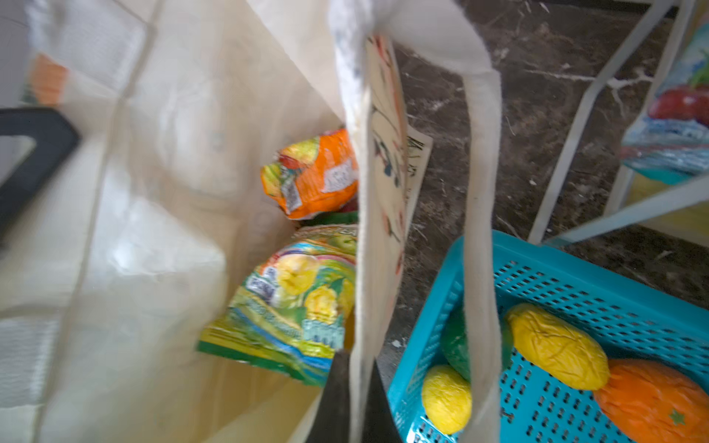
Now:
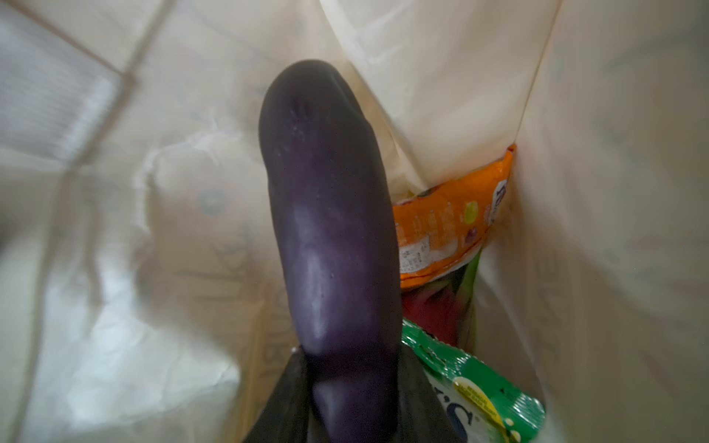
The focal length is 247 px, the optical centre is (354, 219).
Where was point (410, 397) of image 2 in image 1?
on the gripper
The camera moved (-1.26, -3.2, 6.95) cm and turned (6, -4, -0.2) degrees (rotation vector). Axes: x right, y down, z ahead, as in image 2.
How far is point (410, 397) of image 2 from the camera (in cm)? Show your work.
In image 1: it moves with the camera, so can't triangulate
Estimated depth ≈ 6.8 cm
